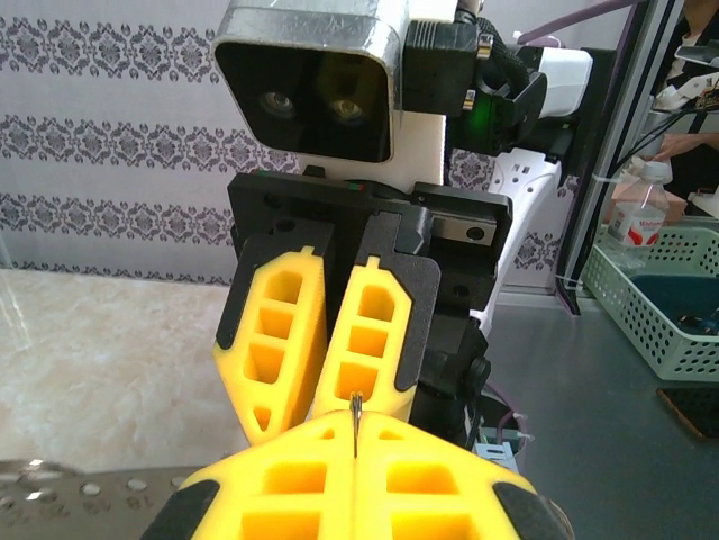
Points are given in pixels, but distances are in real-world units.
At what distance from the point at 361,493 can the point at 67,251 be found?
906 millimetres

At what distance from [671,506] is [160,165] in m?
0.792

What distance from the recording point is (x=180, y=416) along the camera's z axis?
0.496 meters

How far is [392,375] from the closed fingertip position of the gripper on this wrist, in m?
0.027

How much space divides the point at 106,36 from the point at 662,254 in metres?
0.999

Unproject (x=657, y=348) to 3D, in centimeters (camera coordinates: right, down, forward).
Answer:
(40.7, 9.9, 58.2)

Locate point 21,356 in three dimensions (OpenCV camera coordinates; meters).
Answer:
(-0.427, 0.106, 0.565)

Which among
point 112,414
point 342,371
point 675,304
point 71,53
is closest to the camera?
point 342,371

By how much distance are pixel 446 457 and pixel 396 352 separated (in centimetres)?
4.9

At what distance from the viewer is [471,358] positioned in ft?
1.367

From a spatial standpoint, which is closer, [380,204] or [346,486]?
[346,486]

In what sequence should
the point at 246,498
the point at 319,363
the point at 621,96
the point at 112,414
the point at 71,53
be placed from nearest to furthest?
1. the point at 246,498
2. the point at 319,363
3. the point at 112,414
4. the point at 621,96
5. the point at 71,53

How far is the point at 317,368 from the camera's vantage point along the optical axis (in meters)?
0.140

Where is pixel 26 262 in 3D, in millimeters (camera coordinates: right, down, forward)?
(-610, -21, 818)

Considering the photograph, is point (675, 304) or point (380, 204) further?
point (675, 304)

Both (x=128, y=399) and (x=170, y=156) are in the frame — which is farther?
(x=170, y=156)

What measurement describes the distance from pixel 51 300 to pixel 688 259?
3.632 ft

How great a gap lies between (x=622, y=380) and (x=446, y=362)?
32.5cm

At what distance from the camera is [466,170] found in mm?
655

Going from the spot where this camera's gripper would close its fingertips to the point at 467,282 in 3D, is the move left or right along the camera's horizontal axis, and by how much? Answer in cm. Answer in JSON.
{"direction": "right", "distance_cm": 4.2}

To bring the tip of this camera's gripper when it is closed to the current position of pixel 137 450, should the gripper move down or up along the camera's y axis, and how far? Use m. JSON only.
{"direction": "down", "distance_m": 0.149}

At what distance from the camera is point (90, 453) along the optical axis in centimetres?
44.9

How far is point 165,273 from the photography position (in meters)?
0.810

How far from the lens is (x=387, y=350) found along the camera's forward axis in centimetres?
12.0

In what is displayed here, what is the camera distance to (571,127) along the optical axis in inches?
16.83

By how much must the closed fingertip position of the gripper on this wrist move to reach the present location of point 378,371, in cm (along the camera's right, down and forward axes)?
(0.6, -0.8, 2.5)

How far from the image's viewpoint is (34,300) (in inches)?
26.30
